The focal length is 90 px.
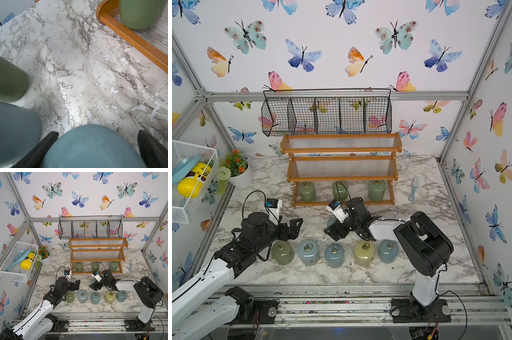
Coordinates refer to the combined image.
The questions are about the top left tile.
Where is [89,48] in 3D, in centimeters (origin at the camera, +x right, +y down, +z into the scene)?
(1.4, -7.4, 20.7)

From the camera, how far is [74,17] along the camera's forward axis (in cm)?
27.4

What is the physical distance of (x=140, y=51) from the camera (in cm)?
14.0

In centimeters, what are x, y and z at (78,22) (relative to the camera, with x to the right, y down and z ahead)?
(-1.5, -15.6, 25.9)

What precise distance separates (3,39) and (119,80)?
0.42m

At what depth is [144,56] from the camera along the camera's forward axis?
15.5 cm

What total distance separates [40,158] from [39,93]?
140 mm

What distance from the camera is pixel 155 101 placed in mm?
123

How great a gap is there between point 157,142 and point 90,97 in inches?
4.19

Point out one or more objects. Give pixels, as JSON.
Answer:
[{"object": "pale blue canister", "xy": [91, 150]}]

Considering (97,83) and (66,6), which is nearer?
(97,83)

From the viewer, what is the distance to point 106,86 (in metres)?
0.16

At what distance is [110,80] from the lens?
0.16m

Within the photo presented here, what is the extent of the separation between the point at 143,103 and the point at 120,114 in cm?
3.7

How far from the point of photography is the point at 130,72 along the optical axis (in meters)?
0.15

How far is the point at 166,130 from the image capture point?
0.349 ft

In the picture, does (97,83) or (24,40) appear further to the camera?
(24,40)

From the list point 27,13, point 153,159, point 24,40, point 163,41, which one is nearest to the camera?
point 153,159
